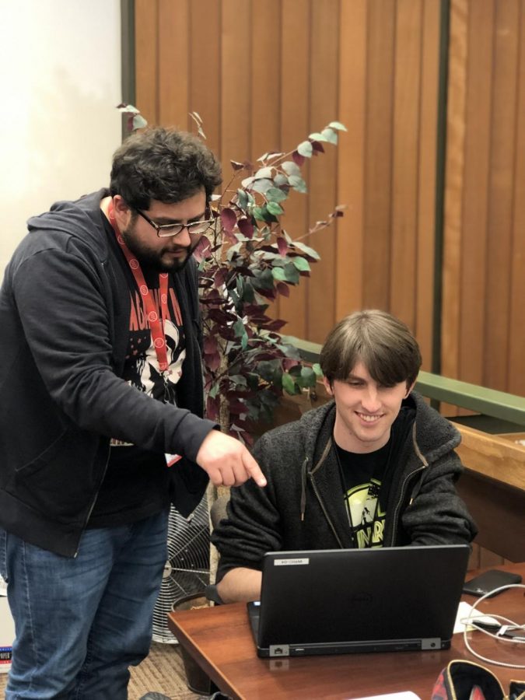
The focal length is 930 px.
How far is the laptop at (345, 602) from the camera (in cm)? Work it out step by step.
Edge pixels: (247, 607), (460, 597)
Physical size ≈ 33.1 cm
Apparent size = sqrt((460 - 247)^2 + (607 - 597)^2) = 213 px
Distance from the camera = focal length * physical size / apparent size = 930 * 33.1 / 213 = 144.5 cm
